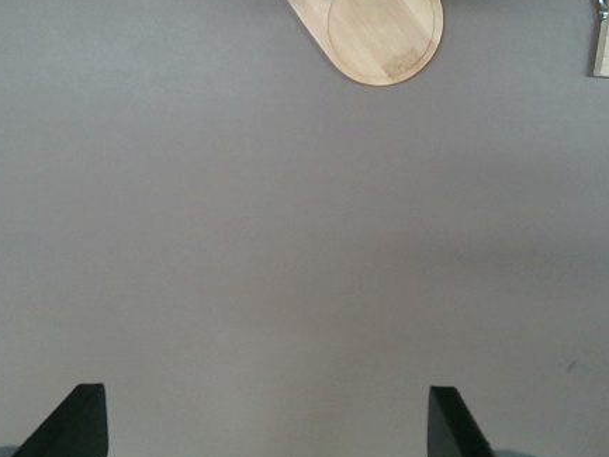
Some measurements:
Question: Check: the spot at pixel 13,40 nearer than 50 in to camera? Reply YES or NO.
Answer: YES

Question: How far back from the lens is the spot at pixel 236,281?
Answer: That's 27.0 in.

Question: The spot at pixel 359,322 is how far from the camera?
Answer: About 27.3 in.

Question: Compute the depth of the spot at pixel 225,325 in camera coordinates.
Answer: Somewhere near 27.6 in.

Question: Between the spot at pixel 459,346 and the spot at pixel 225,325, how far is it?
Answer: About 11.7 in, straight-line.

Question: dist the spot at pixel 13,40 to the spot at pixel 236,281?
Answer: Approximately 15.4 in.

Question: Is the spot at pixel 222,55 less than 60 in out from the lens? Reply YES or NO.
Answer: YES

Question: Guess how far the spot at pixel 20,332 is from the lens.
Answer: It's roughly 28.0 in from the lens.

